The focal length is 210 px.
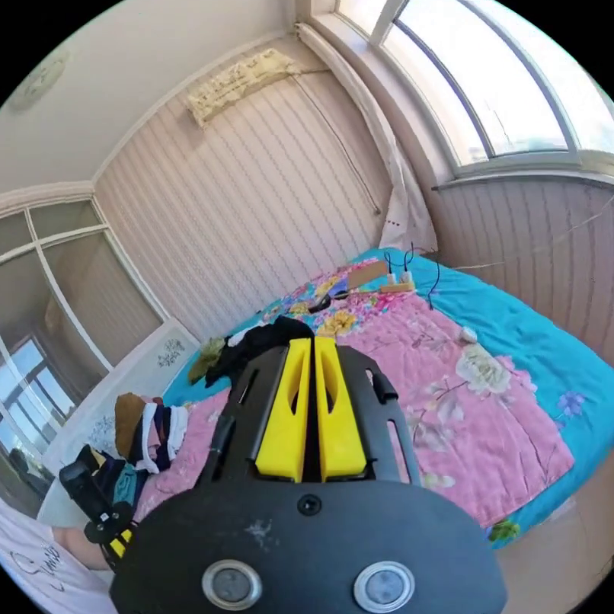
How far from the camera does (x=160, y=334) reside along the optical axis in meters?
1.802

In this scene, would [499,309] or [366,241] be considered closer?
[499,309]

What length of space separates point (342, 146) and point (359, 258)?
0.979m

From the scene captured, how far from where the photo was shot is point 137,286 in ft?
6.281

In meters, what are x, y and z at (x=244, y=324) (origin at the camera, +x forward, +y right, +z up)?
(1.978, -0.600, -0.154)

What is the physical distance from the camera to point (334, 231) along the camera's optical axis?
1.814m

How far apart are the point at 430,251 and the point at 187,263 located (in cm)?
222.0

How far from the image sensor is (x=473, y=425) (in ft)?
1.043

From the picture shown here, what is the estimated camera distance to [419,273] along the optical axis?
1.004 metres

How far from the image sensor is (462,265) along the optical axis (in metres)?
1.421

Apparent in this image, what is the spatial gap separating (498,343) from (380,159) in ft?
5.709

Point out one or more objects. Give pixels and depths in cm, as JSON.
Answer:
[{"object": "bed", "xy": [478, 390], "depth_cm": 37.7}]

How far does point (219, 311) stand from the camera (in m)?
2.083

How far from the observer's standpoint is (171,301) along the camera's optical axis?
2.042 m

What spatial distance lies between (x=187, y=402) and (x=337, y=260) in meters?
1.645

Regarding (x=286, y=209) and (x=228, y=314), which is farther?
(x=228, y=314)

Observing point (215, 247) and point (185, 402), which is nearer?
point (185, 402)

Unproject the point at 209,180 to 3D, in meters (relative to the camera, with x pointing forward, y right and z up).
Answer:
(1.640, -0.854, 1.143)
